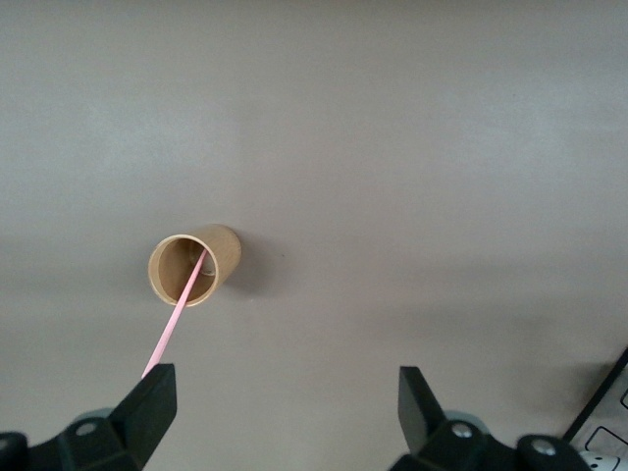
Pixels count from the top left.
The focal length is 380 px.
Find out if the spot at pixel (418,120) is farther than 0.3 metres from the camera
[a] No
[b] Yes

[b] Yes

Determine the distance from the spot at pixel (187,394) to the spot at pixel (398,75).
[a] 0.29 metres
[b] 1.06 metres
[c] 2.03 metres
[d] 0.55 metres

[d] 0.55 metres

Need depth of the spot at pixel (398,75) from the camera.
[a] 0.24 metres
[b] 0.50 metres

[b] 0.50 metres

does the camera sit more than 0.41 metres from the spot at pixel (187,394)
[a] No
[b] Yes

[b] Yes

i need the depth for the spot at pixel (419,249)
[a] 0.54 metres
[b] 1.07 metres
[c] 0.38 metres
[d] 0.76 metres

[a] 0.54 metres

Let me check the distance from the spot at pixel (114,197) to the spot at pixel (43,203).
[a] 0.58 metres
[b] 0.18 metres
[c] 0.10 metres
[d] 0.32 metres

[c] 0.10 metres

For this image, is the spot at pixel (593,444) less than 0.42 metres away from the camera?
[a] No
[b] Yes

[a] No

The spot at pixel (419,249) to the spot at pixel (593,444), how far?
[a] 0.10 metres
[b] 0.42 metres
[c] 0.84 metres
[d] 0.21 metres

[b] 0.42 metres

